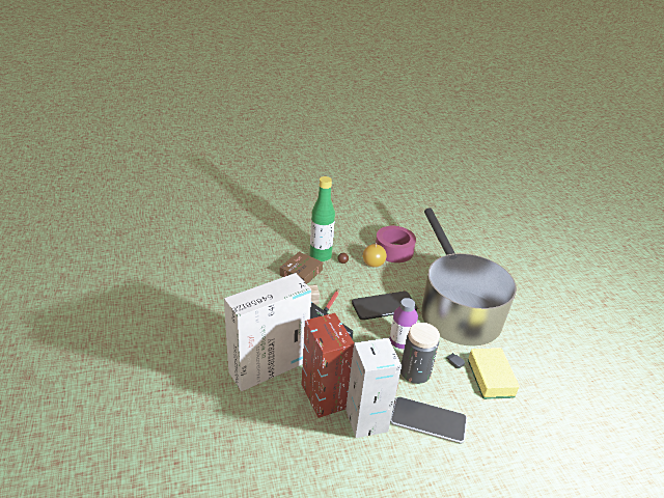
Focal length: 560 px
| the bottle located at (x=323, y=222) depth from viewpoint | 55 inches |
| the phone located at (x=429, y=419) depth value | 42 inches |
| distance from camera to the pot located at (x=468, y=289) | 55 inches |
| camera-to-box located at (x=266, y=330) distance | 42 inches |
